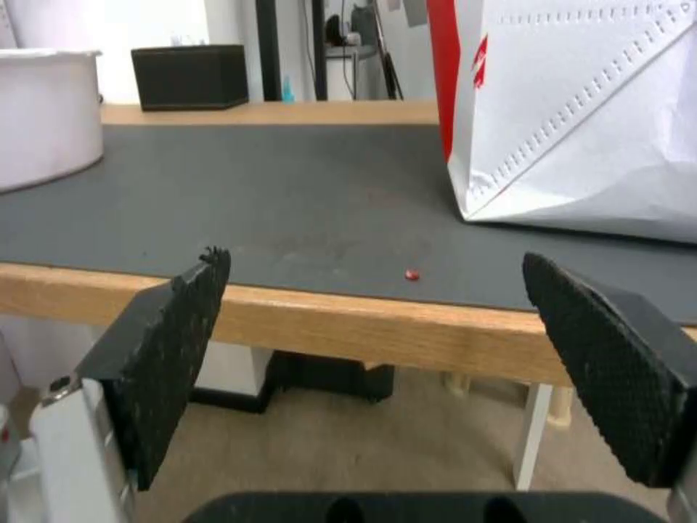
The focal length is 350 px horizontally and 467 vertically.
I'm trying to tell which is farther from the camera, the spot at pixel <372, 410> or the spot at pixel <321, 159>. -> The spot at pixel <372, 410>
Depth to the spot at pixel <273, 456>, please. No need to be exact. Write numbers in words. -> One hundred six centimetres
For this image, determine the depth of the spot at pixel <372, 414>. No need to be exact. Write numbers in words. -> One hundred fifteen centimetres
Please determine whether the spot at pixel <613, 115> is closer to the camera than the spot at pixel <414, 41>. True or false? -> True
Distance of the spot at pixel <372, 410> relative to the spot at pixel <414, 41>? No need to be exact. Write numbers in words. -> Two hundred thirty-four centimetres
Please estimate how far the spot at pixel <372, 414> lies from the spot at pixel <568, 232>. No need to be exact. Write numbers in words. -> Ninety-eight centimetres
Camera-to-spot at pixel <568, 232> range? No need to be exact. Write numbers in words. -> Twenty-six centimetres
